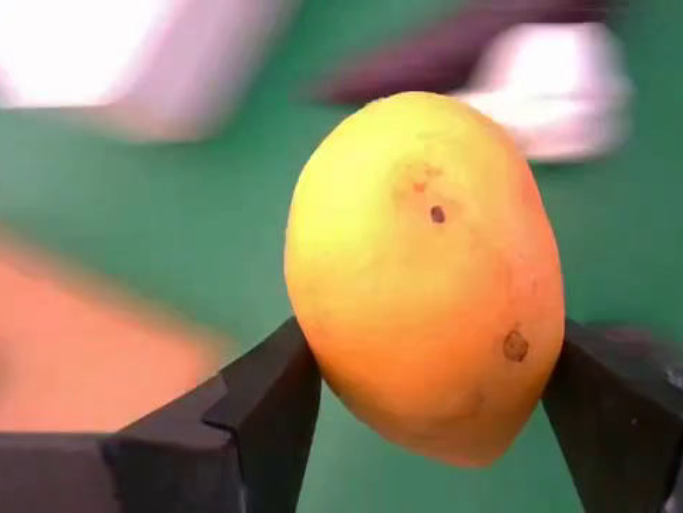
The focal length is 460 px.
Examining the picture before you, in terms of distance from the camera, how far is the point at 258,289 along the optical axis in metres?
0.288

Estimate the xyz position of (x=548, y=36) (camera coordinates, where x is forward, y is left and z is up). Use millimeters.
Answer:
(214, -100, 106)

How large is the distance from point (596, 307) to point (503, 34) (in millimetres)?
146

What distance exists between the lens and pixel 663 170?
0.222m

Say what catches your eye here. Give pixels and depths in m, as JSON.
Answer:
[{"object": "yellow-orange mango", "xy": [420, 271], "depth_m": 0.079}]

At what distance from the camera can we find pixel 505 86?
22.7 centimetres

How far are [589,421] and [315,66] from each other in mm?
263

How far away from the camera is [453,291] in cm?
7.8

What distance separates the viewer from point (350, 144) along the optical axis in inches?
3.41

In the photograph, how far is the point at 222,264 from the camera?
11.67 inches

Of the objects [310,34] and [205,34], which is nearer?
[205,34]

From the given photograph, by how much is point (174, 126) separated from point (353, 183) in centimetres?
22.0

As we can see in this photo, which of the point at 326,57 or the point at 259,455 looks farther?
the point at 326,57

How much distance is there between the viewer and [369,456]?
0.852ft

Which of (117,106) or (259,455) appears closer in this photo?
(259,455)

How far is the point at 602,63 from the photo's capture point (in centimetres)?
23.4

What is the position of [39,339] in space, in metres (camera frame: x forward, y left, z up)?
(0.332, 0.206, -0.057)

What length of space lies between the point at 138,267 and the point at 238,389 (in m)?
0.272
